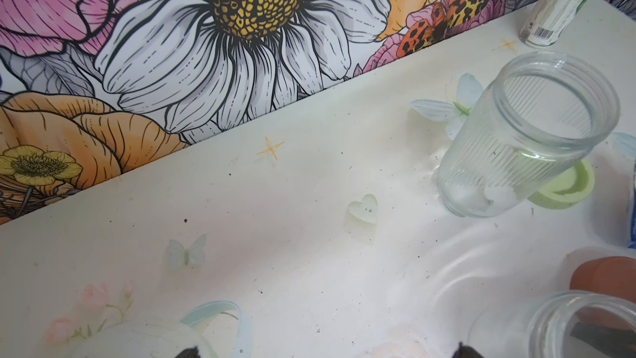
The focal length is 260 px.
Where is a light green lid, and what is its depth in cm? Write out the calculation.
Position in the image: (568, 190)
Edge pixels: (541, 206), (594, 172)
Apparent size = √((594 − 541)² + (206 − 172)²) = 63 px
Actual size ≈ 6.8 cm
Depth = focal length × actual size / apparent size = 260 × 6.8 / 63 = 28.1 cm
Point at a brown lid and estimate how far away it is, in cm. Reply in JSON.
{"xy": [617, 276], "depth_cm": 24.4}
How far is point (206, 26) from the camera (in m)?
0.245
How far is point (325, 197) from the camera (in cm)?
30.3
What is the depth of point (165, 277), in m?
0.269
